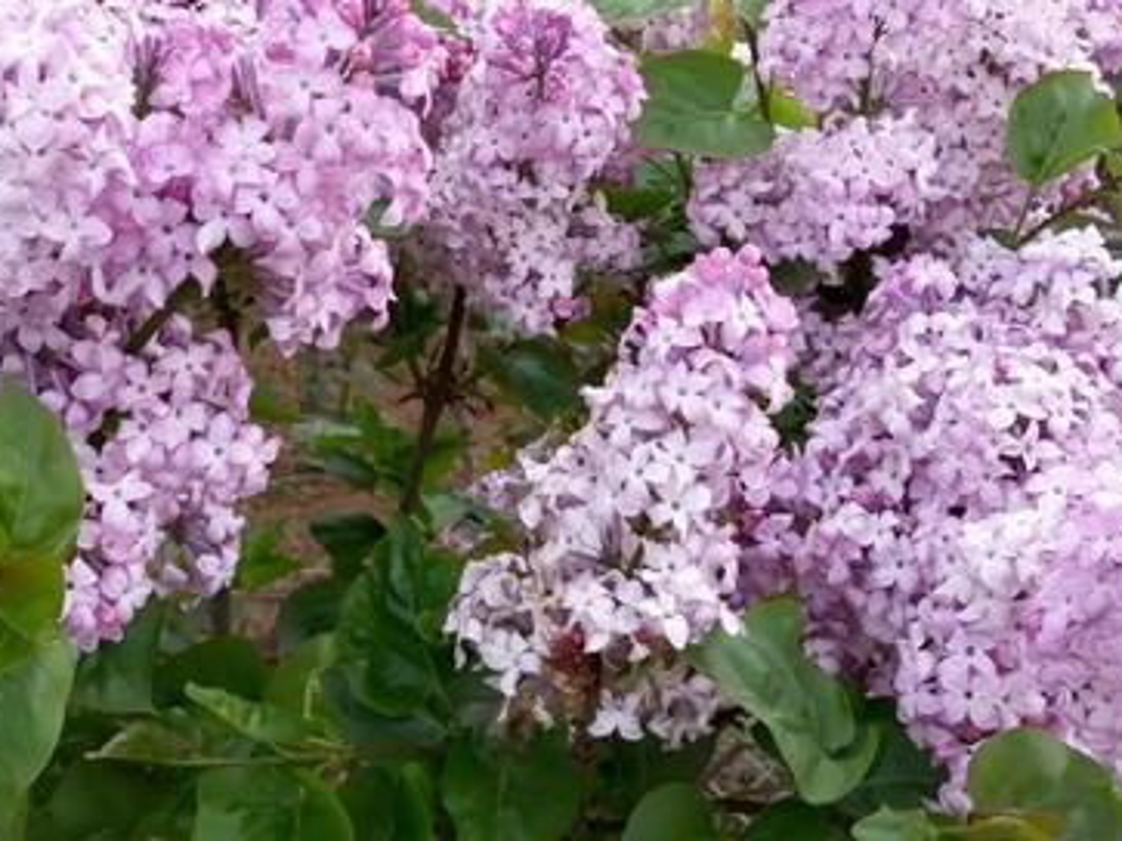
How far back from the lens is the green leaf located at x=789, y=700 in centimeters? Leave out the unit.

100.9

